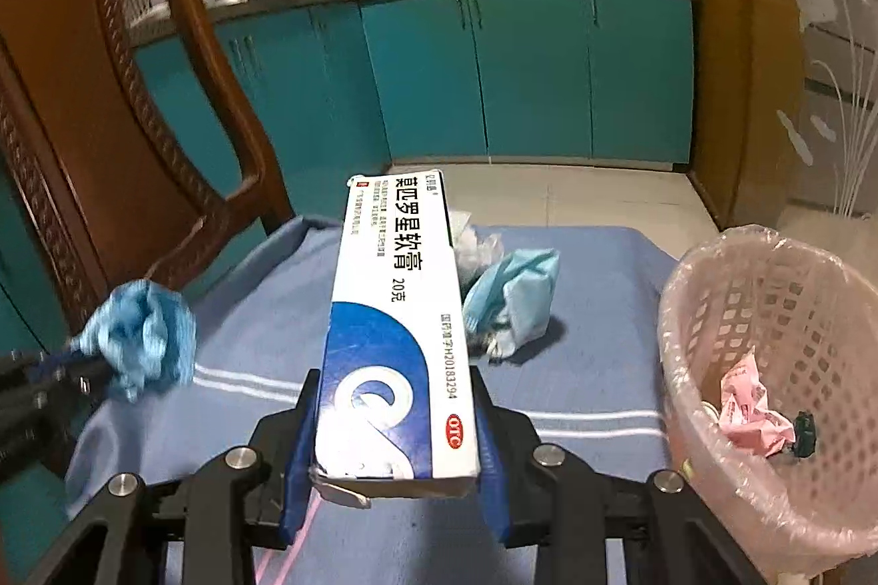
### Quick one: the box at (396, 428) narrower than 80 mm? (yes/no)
yes

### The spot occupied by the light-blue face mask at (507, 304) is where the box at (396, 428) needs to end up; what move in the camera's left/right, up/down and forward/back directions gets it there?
right: 74 mm, up: 17 mm and forward: 174 mm

